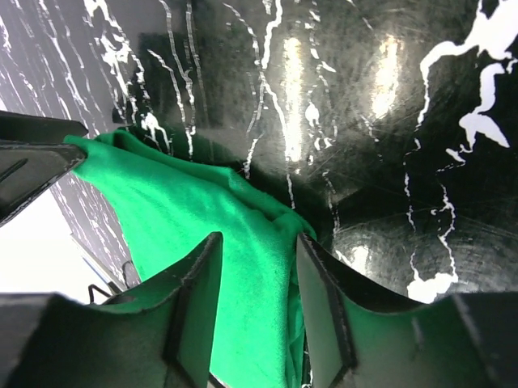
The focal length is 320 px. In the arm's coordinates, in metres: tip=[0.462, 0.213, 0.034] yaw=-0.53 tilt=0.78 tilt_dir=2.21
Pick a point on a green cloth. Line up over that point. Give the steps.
Green cloth: at (170, 201)
Going straight down, the gripper lands at: (261, 236)
Offset right in the picture ~ -0.067 m
Offset up in the picture ~ -0.007 m (as if seen from straight overhead; perspective puts the point's pixel above the landing spot)
Picture right, in the arm's axes = (cos(yaw), sin(yaw)) = (cos(-0.53), sin(-0.53)) = (0.863, -0.506)
Picture up, in the arm's axes = (-sin(yaw), cos(yaw)) = (0.506, 0.863)
Move = offset right * picture right + offset up * picture up = -0.067 * (0.863, -0.506) + (-0.007) * (0.506, 0.863) = (-0.061, 0.028) m
New position = tip + move = (0.462, 0.213) + (-0.061, 0.028) = (0.401, 0.241) m
Length of the move = sqrt((-0.061)**2 + 0.028**2) = 0.067 m
Lined up before moving (within 0.02 m)? 0.067 >= 0.02, so no
